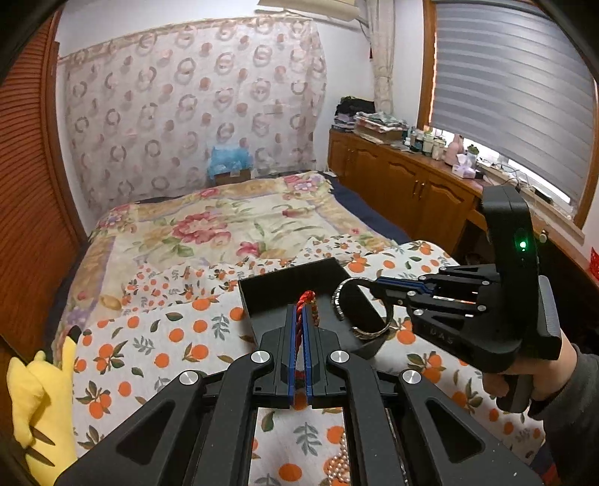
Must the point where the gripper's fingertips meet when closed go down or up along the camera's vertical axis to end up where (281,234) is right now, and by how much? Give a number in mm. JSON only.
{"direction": "up", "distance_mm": 116}

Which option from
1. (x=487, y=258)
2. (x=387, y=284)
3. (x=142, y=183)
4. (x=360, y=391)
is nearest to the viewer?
(x=360, y=391)

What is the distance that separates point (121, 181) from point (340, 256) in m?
1.880

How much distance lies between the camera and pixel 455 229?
1.139 m

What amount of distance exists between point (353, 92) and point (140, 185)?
215.7 cm

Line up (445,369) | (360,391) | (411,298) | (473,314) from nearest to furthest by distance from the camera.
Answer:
(360,391) < (473,314) < (411,298) < (445,369)

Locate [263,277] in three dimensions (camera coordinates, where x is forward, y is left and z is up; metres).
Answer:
(0.268, 0.042, -0.027)

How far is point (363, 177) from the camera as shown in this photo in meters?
1.821

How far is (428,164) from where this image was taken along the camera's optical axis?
4.037ft

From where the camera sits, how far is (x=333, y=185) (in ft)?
4.501

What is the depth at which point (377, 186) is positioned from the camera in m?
1.689

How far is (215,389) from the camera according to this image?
0.067 meters

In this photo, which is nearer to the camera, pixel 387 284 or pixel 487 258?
pixel 387 284

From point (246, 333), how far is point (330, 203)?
1017mm

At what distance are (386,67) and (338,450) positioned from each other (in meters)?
2.362

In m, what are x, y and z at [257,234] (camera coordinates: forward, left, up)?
(0.932, 0.174, 0.081)

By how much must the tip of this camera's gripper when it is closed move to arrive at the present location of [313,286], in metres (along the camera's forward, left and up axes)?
(0.177, -0.019, -0.009)

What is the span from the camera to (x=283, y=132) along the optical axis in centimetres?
184.6

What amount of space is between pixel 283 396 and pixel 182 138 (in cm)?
200.7

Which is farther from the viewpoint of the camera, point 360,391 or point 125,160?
point 125,160

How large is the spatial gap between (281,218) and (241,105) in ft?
4.185

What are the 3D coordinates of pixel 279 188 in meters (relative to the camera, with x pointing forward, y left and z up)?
(1.296, 0.114, 0.383)

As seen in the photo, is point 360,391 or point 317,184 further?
point 317,184

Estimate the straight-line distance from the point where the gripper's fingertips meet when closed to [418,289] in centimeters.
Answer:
11.4

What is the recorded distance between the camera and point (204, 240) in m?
0.885

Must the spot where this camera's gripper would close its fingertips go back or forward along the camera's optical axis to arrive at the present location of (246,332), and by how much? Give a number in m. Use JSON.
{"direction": "forward", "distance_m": 0.138}

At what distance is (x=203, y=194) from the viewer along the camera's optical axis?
1203 mm
